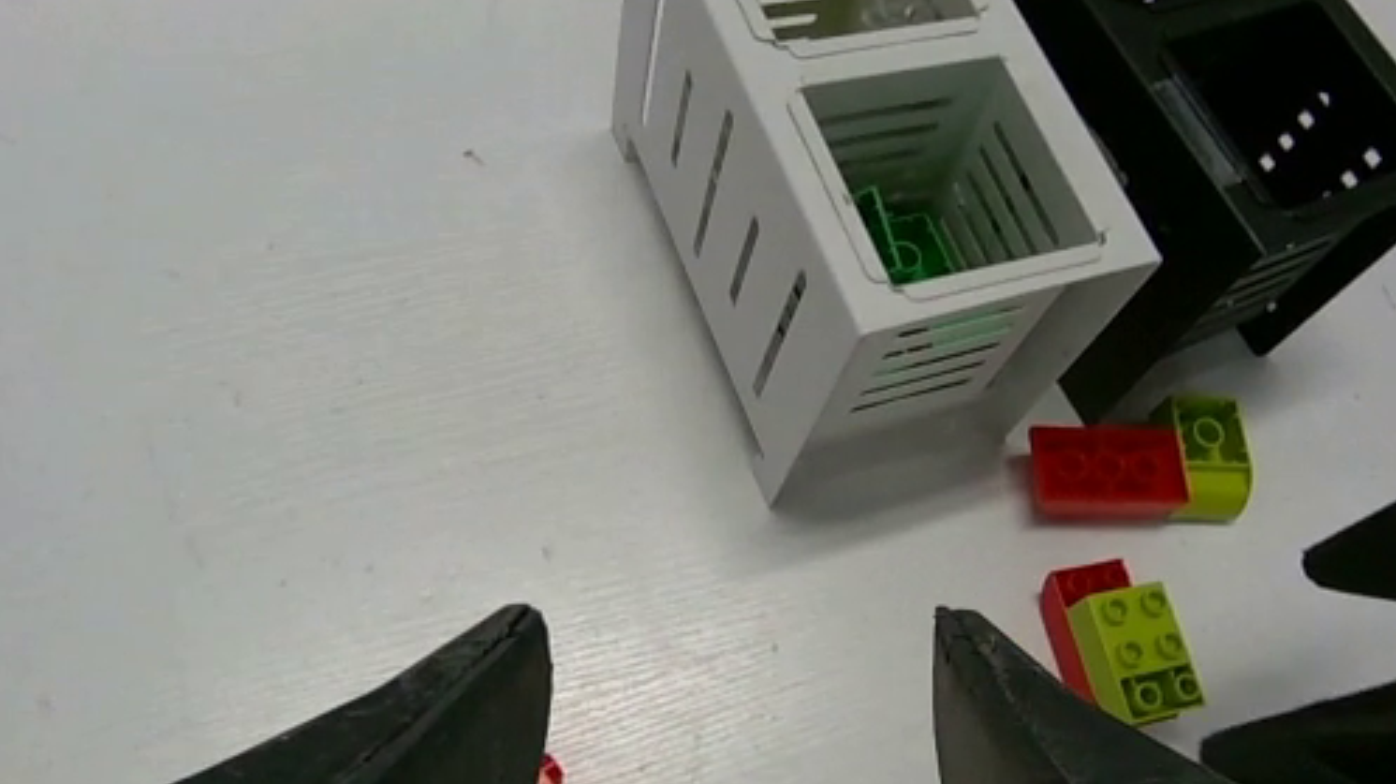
Query: If you slide a sheet of paper down over the printed photo from its top edge, which of the red lego seen at (1094, 470) or the lime brick seen at (1124, 630) gets hidden first?
Result: the red lego
Query: In a top-to-bottom list of what's in the photo, would the lime brick seen at (1124, 630) be placed after the red lego seen at (1094, 470)?
Result: yes
Query: Splitting the image down the middle and listing items per half, on which half's list, left or right, does the black container seen at (1276, 147) appear?
Result: right
